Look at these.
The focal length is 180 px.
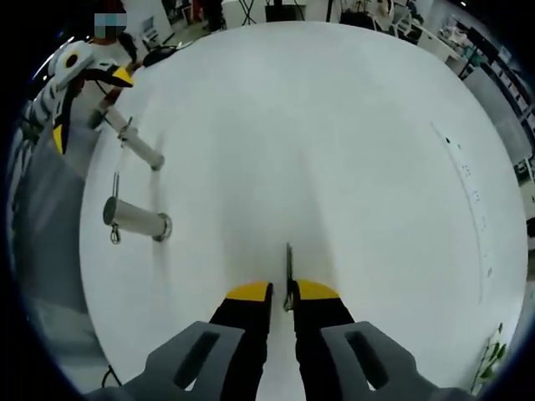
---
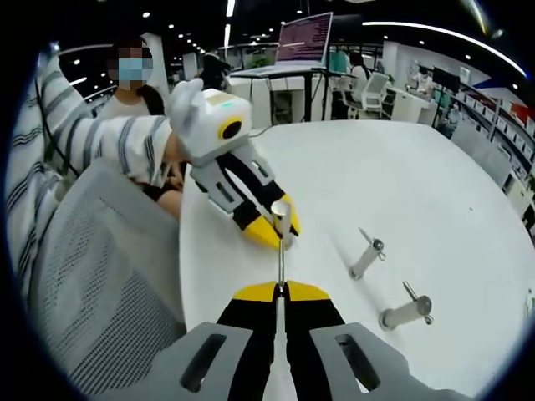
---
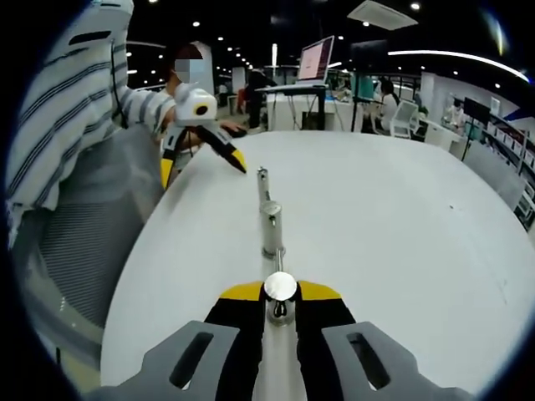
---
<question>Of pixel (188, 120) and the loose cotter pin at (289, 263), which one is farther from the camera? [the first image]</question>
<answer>pixel (188, 120)</answer>
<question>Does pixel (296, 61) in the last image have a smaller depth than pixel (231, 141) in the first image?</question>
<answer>no</answer>
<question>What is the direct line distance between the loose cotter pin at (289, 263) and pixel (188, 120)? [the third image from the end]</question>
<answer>18.9 cm</answer>
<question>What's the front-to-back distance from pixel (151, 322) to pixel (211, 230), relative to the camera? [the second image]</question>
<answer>10.1 cm</answer>
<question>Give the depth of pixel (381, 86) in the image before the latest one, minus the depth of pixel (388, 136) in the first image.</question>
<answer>139.7 cm</answer>
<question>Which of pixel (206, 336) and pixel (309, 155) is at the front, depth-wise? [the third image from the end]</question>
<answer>pixel (206, 336)</answer>
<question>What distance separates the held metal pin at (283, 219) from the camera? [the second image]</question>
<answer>16.6 cm</answer>
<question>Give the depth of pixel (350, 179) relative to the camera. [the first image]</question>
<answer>14.4 cm</answer>
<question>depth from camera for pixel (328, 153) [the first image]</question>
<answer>15.2 cm</answer>
